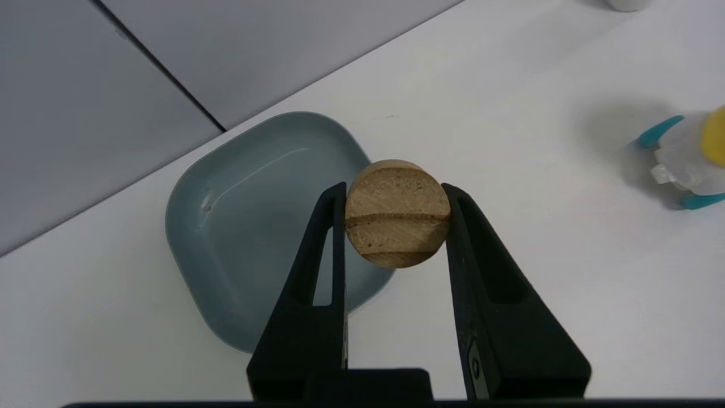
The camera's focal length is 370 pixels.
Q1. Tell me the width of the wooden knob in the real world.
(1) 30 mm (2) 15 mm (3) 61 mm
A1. 1

